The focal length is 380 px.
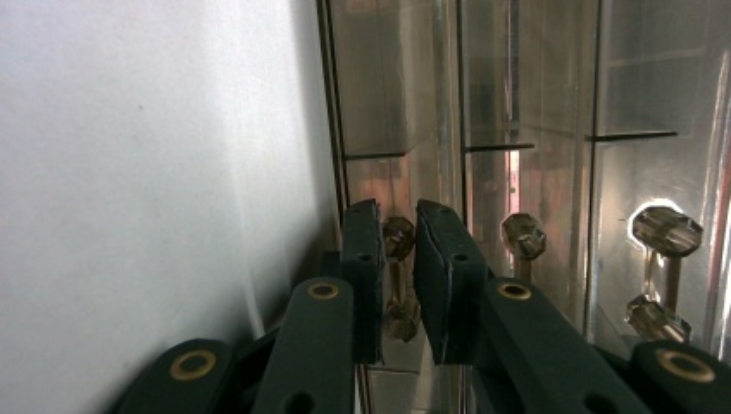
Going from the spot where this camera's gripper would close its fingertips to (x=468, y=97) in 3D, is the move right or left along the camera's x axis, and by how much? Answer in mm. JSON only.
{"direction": "right", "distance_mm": 19}

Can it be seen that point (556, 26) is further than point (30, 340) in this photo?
Yes

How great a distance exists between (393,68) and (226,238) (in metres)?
0.07

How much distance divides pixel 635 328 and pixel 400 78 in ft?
0.30

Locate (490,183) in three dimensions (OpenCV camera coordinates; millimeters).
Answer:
(35, -6, 103)

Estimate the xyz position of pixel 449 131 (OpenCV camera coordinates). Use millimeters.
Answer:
(23, -21, 103)

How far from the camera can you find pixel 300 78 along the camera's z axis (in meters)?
0.09

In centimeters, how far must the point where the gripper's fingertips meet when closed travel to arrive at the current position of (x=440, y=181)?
2.1

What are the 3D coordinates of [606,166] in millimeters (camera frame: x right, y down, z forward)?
(62, -10, 96)

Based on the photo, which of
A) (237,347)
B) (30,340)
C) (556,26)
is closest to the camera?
(30,340)

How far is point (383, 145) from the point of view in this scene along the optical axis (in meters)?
0.11

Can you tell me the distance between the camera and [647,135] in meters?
0.09

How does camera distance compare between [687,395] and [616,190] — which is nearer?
[687,395]

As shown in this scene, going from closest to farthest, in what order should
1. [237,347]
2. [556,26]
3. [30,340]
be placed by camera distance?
[30,340] < [237,347] < [556,26]

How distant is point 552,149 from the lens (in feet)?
0.32

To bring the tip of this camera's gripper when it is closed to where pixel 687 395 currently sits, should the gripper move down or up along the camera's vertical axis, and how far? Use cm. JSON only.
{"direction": "down", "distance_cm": 1.7}

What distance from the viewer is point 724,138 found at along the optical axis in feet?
0.29

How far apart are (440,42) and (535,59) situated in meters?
0.02

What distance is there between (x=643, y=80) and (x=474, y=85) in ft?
0.13

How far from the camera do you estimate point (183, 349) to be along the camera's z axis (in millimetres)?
46

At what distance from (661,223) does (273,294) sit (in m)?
0.09

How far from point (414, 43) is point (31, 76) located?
0.278 feet

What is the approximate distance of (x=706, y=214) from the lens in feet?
0.31

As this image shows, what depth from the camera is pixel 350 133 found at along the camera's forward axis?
4.32 inches

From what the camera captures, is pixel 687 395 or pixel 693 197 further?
pixel 693 197

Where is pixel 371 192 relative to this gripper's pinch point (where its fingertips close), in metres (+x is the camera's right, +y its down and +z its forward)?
(-0.007, -0.010, -0.009)

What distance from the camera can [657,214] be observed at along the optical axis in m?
0.09
